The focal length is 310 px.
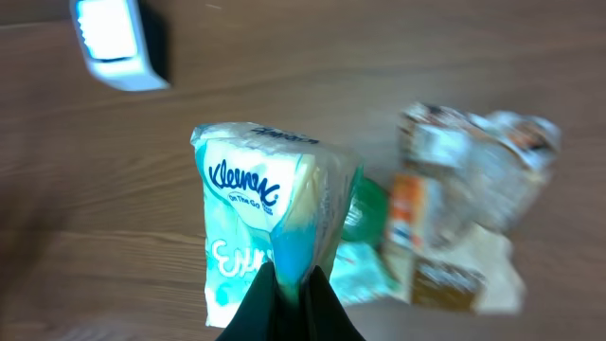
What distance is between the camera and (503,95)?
13.40 inches

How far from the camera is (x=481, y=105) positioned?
0.346 m

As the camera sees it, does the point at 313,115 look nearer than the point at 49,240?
Yes

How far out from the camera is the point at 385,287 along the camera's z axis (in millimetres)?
339

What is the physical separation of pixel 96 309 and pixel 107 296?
3.3 centimetres

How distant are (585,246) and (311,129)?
1.058 feet

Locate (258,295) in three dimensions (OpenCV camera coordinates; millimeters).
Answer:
(-10, 29, 72)

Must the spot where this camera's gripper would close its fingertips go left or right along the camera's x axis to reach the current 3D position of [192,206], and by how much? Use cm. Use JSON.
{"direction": "left", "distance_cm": 16.0}

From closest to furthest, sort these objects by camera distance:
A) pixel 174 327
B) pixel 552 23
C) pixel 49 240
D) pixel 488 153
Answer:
pixel 488 153
pixel 552 23
pixel 174 327
pixel 49 240

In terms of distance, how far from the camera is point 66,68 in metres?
0.538

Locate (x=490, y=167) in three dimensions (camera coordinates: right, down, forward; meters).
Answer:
(0.190, -0.002, 0.306)

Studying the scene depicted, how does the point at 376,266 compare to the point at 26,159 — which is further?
the point at 26,159

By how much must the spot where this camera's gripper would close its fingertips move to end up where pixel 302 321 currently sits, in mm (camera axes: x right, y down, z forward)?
(1, 4, -16)

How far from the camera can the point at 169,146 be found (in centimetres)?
47.0

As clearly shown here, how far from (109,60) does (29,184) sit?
12.67 inches

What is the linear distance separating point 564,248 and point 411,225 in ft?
0.540

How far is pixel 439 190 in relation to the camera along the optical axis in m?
0.318

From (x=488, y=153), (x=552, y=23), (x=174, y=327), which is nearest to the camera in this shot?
(x=488, y=153)

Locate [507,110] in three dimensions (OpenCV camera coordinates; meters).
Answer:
(0.230, -0.066, 0.339)

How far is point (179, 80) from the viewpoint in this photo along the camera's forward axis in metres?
0.467

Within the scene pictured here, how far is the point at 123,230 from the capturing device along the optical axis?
0.493 meters

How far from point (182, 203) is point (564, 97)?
19.51 inches

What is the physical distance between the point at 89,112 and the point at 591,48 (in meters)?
0.694

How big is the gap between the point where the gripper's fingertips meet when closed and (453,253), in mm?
280

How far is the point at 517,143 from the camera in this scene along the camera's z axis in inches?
12.02

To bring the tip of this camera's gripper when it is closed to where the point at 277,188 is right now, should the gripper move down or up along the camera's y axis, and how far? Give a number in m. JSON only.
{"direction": "up", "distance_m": 0.030}

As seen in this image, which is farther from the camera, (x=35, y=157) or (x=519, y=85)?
(x=35, y=157)
